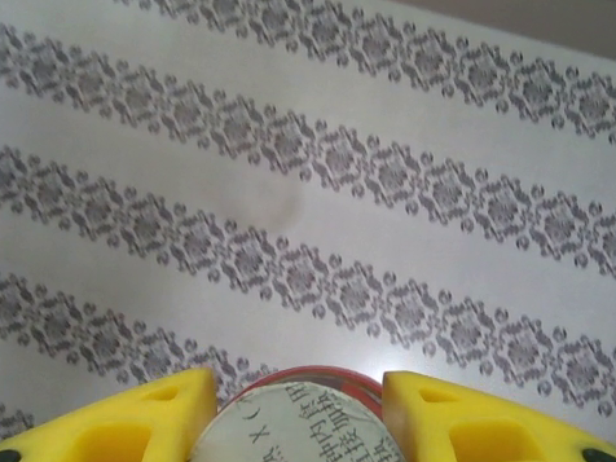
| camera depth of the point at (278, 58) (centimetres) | 56.0 |
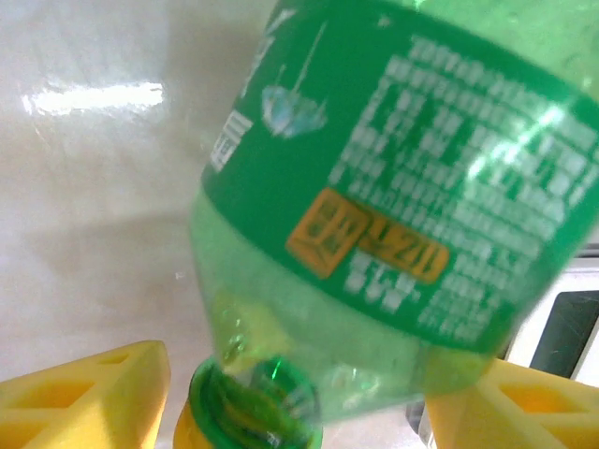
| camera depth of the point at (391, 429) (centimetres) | 14.5 |
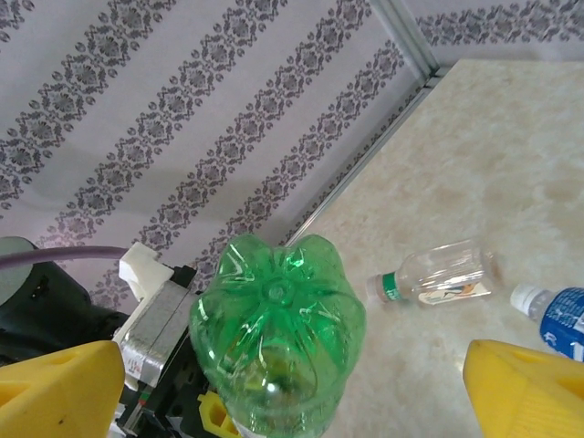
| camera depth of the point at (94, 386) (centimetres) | 8.1 |
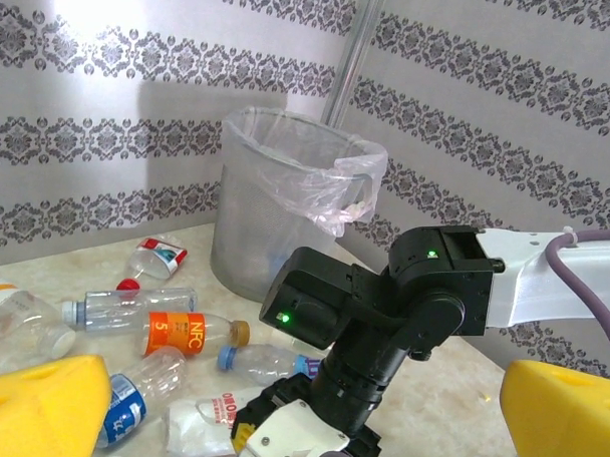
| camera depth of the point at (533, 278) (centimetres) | 26.7 |
